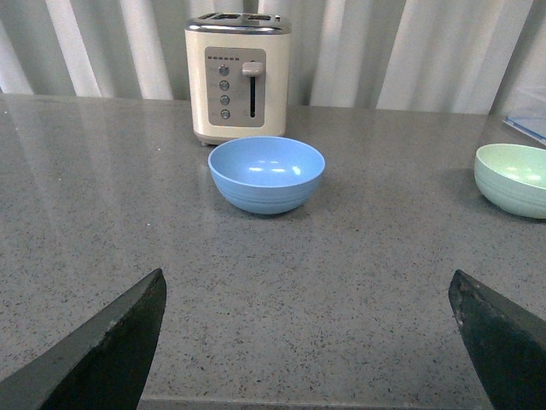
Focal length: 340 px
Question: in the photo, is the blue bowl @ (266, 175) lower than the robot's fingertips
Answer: no

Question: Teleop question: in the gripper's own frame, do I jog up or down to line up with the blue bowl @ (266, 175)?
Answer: down

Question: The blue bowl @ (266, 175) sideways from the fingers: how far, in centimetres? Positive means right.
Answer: -1.6

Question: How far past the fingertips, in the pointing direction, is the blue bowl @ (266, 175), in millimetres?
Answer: 335

